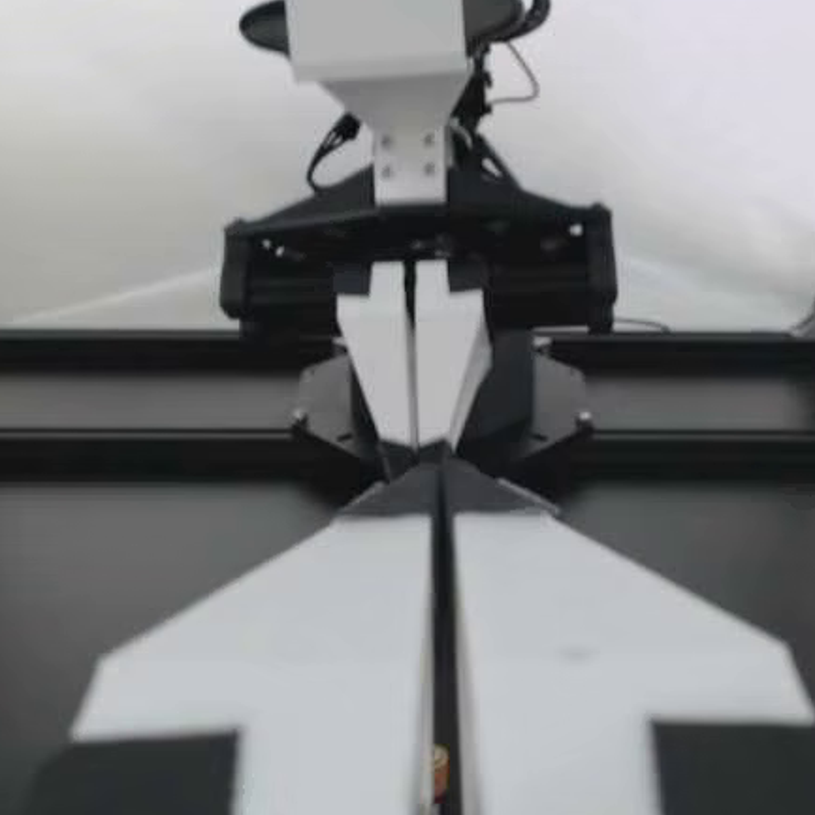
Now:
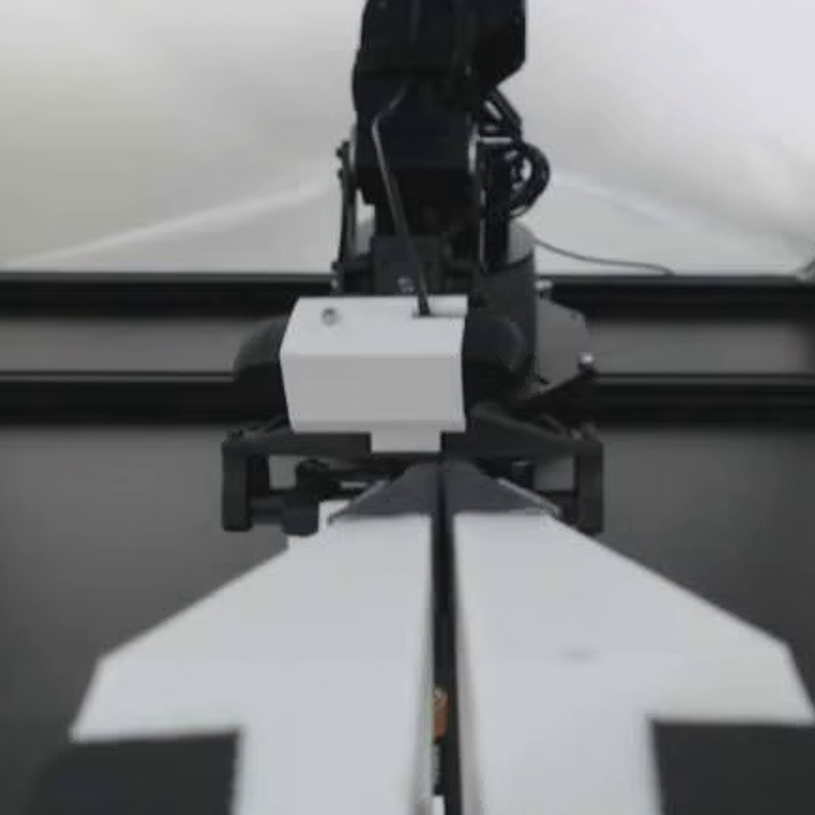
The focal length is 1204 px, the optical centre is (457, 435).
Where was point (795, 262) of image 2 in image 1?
[789, 319]
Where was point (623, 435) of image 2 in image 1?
[623, 492]
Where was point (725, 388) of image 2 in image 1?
[722, 445]
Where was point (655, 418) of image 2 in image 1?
[653, 474]
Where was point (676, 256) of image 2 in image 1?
[673, 314]
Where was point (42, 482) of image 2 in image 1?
[47, 539]
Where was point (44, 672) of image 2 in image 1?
[49, 730]
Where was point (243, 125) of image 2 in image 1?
[247, 186]
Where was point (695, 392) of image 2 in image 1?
[692, 448]
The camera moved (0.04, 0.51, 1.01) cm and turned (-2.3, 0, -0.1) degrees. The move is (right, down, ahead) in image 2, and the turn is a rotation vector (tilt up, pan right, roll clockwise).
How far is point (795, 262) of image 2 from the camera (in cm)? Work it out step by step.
Same point in image 1: (789, 319)
Lens distortion: small
Without the rotation = (789, 319) rotated by (2.3, 0, 0.1) degrees = (791, 271)
Parallax in y = 271 - 262 = 9 px, too small to triangulate
Depth by eye ≈ 96.8 cm
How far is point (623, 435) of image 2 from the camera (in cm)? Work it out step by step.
Same point in image 1: (623, 492)
Lens distortion: small
Without the rotation = (623, 492) rotated by (2.3, 0, 0.1) degrees = (623, 444)
Parallax in y = 444 - 435 = 9 px, too small to triangulate
Depth by eye ≈ 72.9 cm
